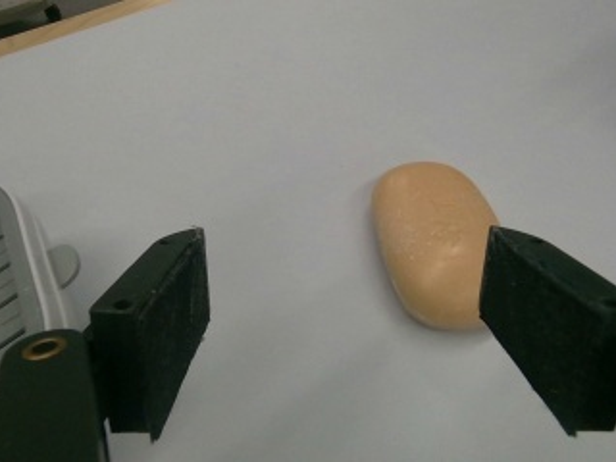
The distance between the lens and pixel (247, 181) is 0.240 meters.
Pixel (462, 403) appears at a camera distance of 0.167 meters.
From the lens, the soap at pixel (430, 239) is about 0.186 meters away.
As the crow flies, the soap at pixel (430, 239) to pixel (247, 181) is 0.109 meters.
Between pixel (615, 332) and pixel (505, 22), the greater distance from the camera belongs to pixel (505, 22).
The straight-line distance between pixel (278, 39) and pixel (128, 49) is 0.121 meters.
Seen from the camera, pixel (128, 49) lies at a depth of 0.329 meters.
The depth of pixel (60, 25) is 0.363 meters.
